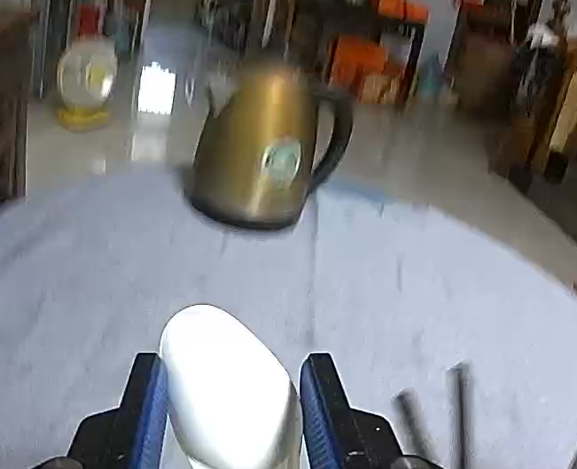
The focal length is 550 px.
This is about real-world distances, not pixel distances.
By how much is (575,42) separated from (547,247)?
1333 mm

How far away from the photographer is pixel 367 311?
595 mm

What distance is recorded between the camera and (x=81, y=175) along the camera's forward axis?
2.060 meters

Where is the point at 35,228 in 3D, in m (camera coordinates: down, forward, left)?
(-0.007, 0.581, 0.292)

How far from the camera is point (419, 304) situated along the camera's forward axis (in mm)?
634

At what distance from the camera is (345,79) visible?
4303 millimetres

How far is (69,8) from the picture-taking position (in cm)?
310.9

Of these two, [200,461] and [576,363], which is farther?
[576,363]

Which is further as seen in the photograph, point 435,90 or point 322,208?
point 435,90

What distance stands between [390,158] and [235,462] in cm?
310.6

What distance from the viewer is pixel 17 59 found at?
74.7cm

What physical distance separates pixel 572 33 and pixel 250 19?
2.777m

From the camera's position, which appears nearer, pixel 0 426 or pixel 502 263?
pixel 0 426

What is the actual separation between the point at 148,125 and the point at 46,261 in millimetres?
2326

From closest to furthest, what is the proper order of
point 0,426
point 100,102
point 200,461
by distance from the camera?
point 200,461 < point 0,426 < point 100,102

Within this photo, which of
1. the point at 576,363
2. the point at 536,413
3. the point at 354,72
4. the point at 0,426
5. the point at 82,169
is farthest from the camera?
the point at 354,72

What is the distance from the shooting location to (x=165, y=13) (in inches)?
184.50

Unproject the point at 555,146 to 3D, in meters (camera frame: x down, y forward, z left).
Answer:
(-0.544, 3.128, -1.705)

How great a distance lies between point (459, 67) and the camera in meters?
4.849

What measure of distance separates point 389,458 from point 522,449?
0.448 m

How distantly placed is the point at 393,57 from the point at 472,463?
14.110ft

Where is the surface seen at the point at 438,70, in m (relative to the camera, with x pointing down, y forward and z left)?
(-1.547, 4.898, -1.455)

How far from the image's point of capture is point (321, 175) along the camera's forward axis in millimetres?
779
